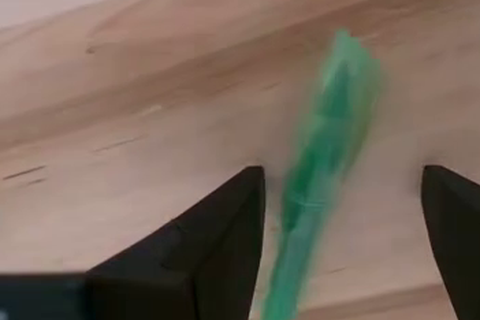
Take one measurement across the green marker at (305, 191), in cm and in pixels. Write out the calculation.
Real span ≈ 1.3 cm
Edge pixels: (284, 185), (334, 201)
Span in the image = √((334 − 284)² + (201 − 185)²) = 52 px
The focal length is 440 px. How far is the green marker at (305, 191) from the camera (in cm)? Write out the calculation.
Distance from the camera = focal length × real span ÷ span in the image = 440 × 1.3 ÷ 52 = 11.0 cm
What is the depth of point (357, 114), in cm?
10.6
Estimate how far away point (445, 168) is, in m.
0.103
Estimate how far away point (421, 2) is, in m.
0.097
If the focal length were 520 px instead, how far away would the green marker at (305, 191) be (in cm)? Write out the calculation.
Distance from the camera = focal length × real span ÷ span in the image = 520 × 1.3 ÷ 52 = 13.0 cm
